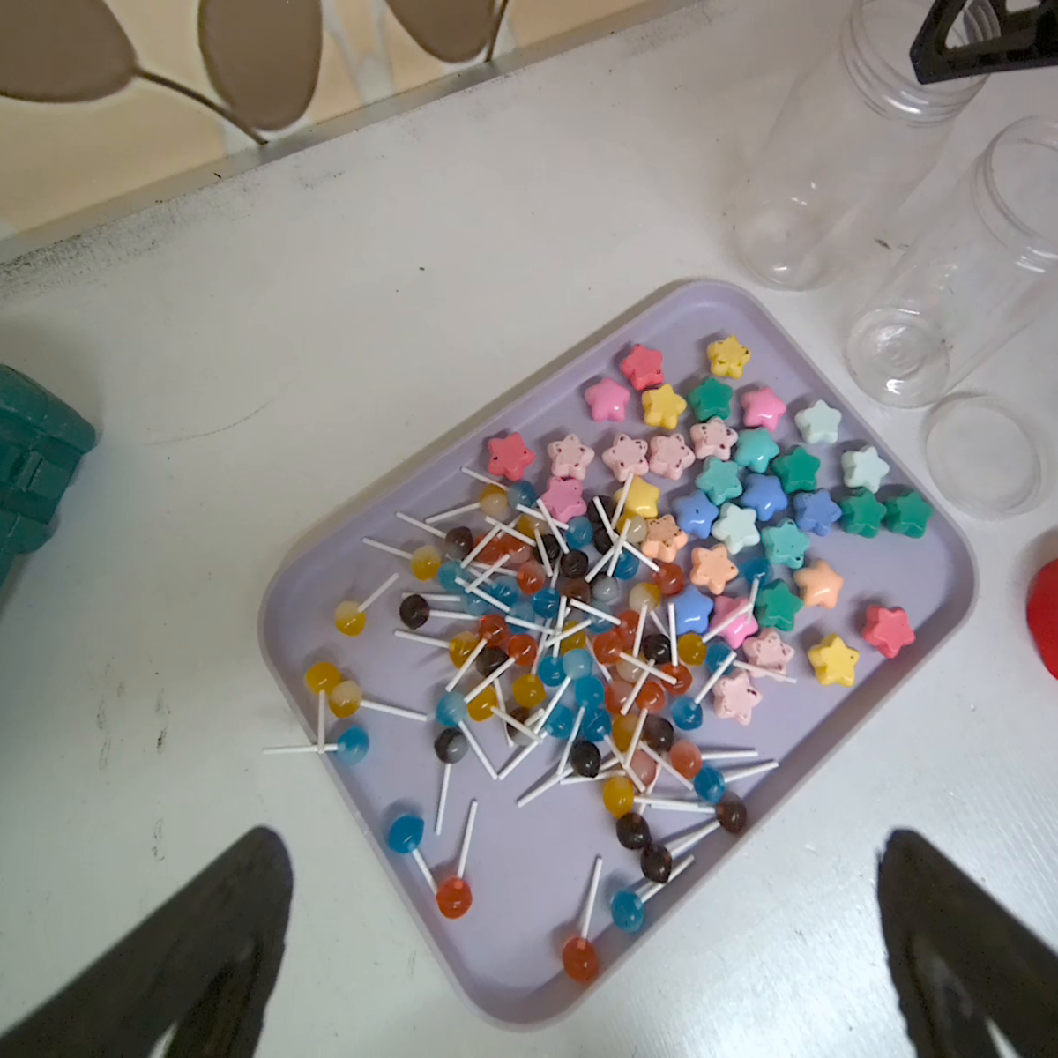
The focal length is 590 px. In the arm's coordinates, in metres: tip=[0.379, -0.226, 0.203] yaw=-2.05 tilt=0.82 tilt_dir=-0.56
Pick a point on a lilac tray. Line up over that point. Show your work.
Lilac tray: at (532, 850)
Going straight down, the gripper lands at: (556, 794)
Offset right in the picture ≈ -0.010 m
Offset up in the picture ≈ -0.021 m
Picture right, in the arm's axes = (cos(yaw), sin(yaw)) = (cos(-2.05), sin(-2.05)) = (-0.461, -0.887)
Picture up, in the arm's axes = (-sin(yaw), cos(yaw)) = (0.887, -0.461)
Move = offset right * picture right + offset up * picture up = -0.010 * (-0.461, -0.887) + (-0.021) * (0.887, -0.461) = (-0.014, 0.019) m
New position = tip + move = (0.379, -0.226) + (-0.014, 0.019) = (0.365, -0.207) m
Distance to move = sqrt((-0.014)^2 + 0.019^2) = 0.024 m
Lined up before the move (within 0.02 m)? 0.024 >= 0.02, so no
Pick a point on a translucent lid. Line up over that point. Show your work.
Translucent lid: at (990, 465)
Going straight down, the gripper lands at: (556, 794)
Offset right in the picture ≈ 0.240 m
Offset up in the picture ≈ 0.156 m
Picture right, in the arm's axes = (cos(yaw), sin(yaw)) = (cos(-2.05), sin(-2.05)) = (-0.461, -0.887)
Picture up, in the arm's axes = (-sin(yaw), cos(yaw)) = (0.887, -0.461)
Move = offset right * picture right + offset up * picture up = 0.240 * (-0.461, -0.887) + 0.156 * (0.887, -0.461) = (0.028, -0.285) m
New position = tip + move = (0.379, -0.226) + (0.028, -0.285) = (0.407, -0.511) m
Distance to move = sqrt(0.028^2 + (-0.285)^2) = 0.286 m
Lined up before the move (within 0.02 m)? 0.286 >= 0.02, so no
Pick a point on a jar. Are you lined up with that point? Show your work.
Jar: at (861, 130)
Going straight down, the gripper lands at: (556, 794)
Offset right in the picture ≈ 0.131 m
Offset up in the picture ≈ 0.261 m
Picture right, in the arm's axes = (cos(yaw), sin(yaw)) = (cos(-2.05), sin(-2.05)) = (-0.461, -0.887)
Picture up, in the arm's axes = (-sin(yaw), cos(yaw)) = (0.887, -0.461)
Move = offset right * picture right + offset up * picture up = 0.131 * (-0.461, -0.887) + 0.261 * (0.887, -0.461) = (0.171, -0.237) m
New position = tip + move = (0.379, -0.226) + (0.171, -0.237) = (0.550, -0.463) m
Distance to move = sqrt(0.171^2 + (-0.237)^2) = 0.292 m
Lined up (within 0.02 m)? 0.292 >= 0.02, so no
